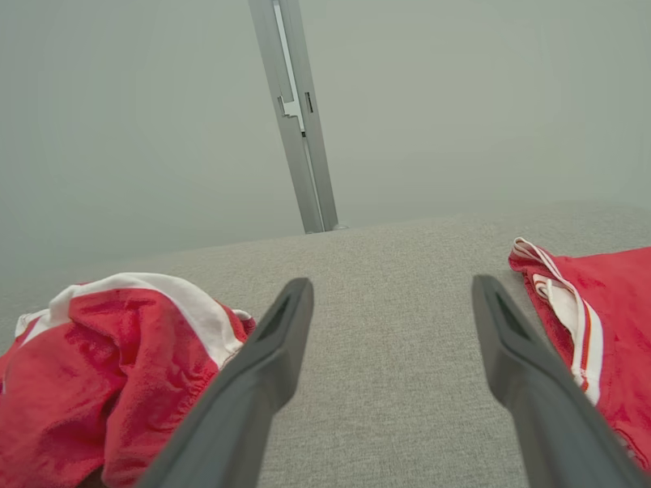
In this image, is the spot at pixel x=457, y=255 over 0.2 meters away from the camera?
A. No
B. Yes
B
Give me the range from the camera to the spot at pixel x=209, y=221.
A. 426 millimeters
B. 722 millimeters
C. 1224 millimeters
B
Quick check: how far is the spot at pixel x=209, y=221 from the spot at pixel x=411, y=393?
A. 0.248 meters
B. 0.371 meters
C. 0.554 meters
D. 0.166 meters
C
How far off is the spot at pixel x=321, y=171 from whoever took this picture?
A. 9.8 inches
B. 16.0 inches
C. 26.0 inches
C
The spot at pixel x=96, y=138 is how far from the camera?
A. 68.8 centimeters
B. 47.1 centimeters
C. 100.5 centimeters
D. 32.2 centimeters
A
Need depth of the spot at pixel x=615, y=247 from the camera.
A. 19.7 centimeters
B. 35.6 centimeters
B
